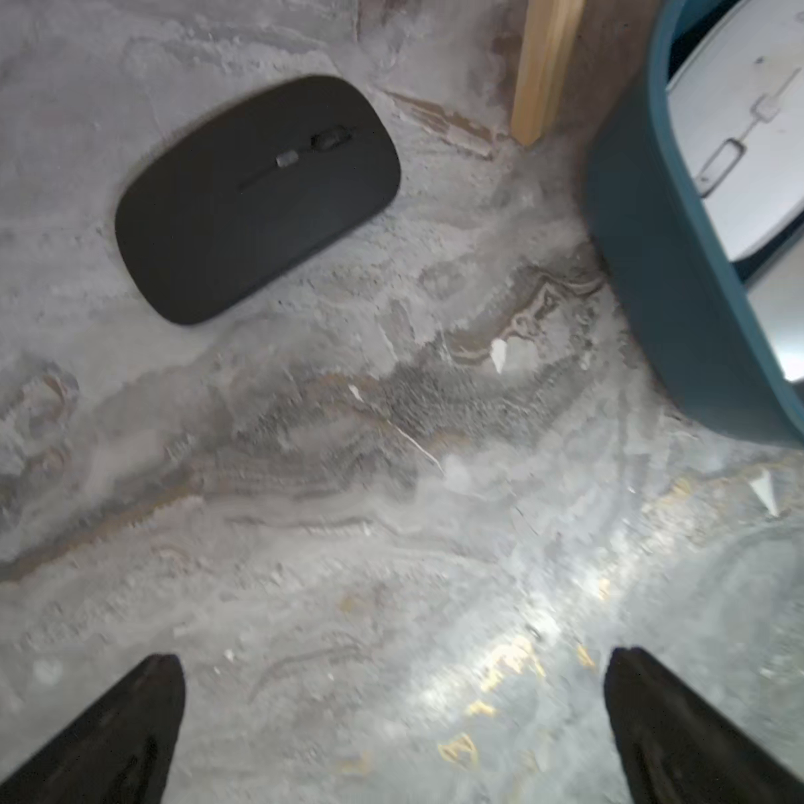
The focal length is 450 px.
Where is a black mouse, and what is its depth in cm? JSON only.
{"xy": [287, 171], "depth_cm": 16.5}
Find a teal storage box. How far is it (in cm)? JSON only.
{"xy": [711, 353], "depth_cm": 14.4}
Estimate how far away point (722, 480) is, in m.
0.20
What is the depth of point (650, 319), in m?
0.17
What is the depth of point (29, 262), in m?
0.17
